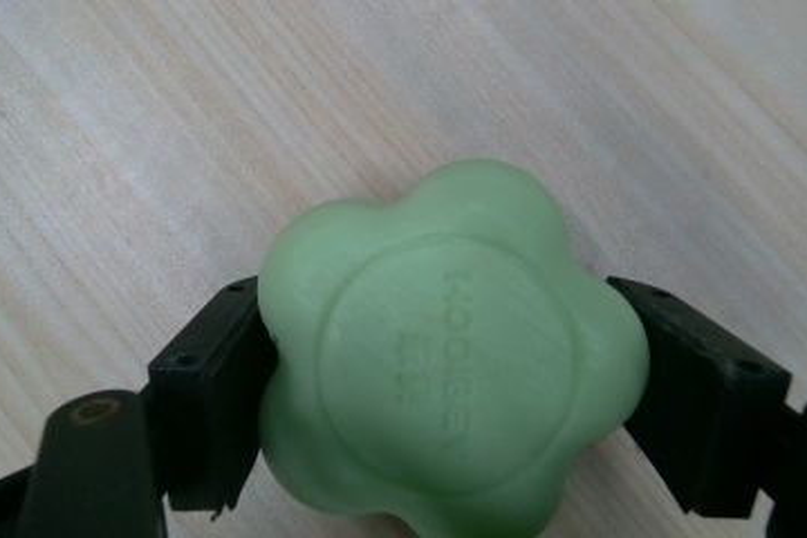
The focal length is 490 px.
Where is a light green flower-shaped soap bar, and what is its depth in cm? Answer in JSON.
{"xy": [462, 366], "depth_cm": 6.6}
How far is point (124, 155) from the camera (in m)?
0.108
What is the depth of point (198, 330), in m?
0.073
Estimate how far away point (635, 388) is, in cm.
7.2
